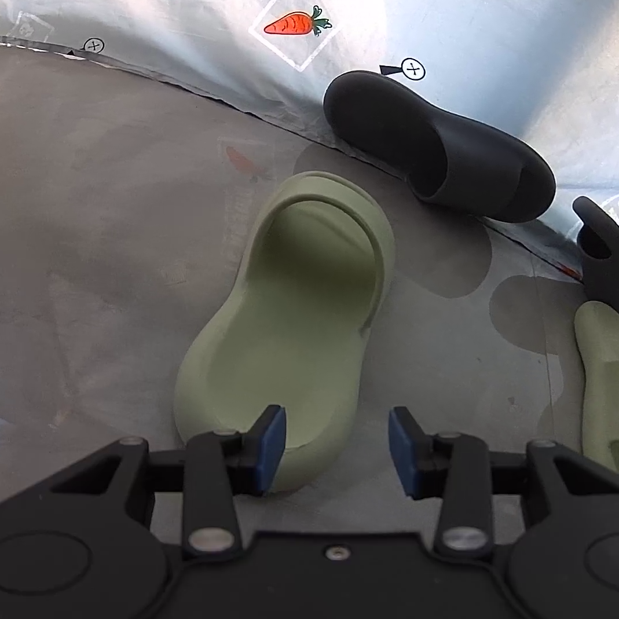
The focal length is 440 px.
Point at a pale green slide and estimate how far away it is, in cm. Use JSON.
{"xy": [291, 328], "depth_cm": 27.0}
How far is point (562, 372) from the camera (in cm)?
38.5
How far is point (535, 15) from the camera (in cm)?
32.8
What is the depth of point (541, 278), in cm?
47.7
